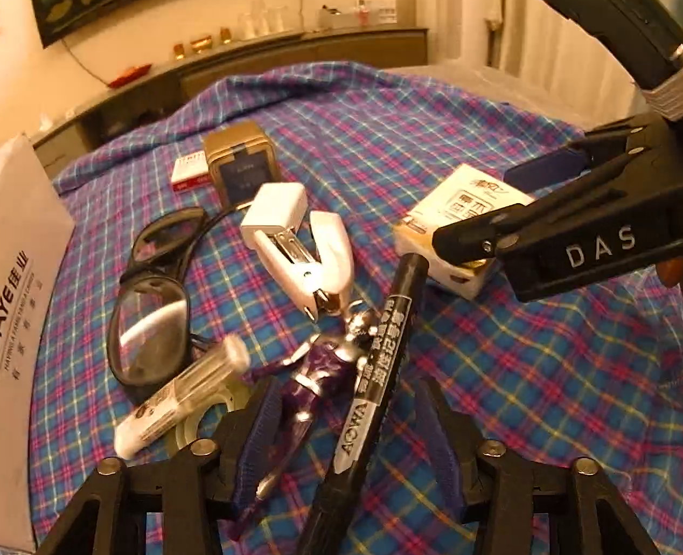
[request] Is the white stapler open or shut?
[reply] The stapler is open, with its two arms spread apart.
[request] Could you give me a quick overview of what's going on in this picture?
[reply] An assortment of small items, including a marker, a stapler, a pair of glasses, a small figure and several boxes, is spread over a plaid cloth. Black gripper jaws reach in from the bottom, and another black gripper marked DAS comes in from the right. Behind them is a long cabinet with a few things on top.
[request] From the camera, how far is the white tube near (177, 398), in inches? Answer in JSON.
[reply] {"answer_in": 4.8}
